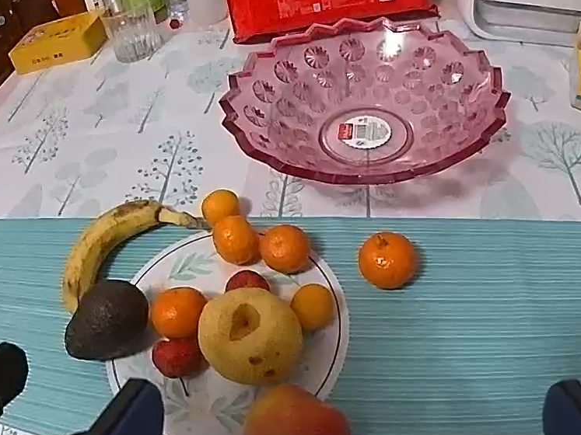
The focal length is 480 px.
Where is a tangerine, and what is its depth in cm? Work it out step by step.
Pixel: (388, 256)
Endpoints: (358, 260), (417, 260)
Apparent span = 417 - 358 = 59 px
Actual span: about 4.5 cm
Distance = focal length * actual span / apparent span = 480 * 4.5 / 59 = 36.6 cm
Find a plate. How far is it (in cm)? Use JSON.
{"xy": [206, 408], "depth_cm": 32.6}
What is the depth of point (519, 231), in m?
0.410
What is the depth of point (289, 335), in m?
0.310
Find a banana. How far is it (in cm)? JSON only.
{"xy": [133, 218], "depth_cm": 40.9}
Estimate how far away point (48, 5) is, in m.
1.504
